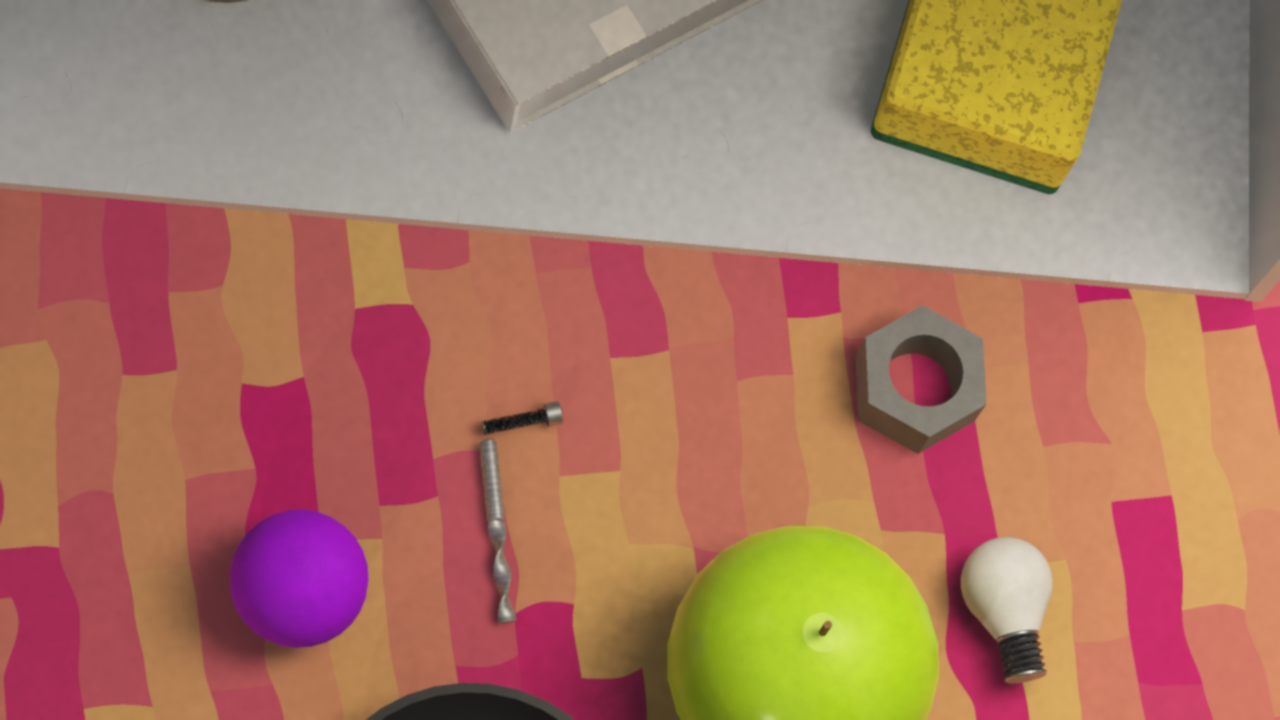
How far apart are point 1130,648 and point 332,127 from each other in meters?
0.309

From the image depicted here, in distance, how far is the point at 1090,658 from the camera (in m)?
1.133

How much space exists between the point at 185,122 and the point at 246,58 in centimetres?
3.0

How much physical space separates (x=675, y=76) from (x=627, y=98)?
18 millimetres

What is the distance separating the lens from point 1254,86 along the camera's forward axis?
1.187m

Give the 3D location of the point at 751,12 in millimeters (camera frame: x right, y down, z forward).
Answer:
(37, -116, 1182)

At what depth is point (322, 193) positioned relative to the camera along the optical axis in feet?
3.760

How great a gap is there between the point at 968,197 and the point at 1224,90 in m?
0.099

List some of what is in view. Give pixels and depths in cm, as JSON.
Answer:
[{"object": "nut", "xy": [937, 346], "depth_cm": 114.6}]

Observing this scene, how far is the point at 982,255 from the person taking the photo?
1.165 m

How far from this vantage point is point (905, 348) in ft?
3.773

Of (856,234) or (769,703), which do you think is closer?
(769,703)

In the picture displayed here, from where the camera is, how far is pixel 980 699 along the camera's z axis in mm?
1125

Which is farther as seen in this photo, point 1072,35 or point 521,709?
point 1072,35

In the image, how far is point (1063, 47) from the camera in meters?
1.152

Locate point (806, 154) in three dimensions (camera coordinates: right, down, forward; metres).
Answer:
(0.055, -0.068, 1.169)

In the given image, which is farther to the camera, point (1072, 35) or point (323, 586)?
point (1072, 35)

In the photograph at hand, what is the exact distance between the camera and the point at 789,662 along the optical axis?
1044 mm
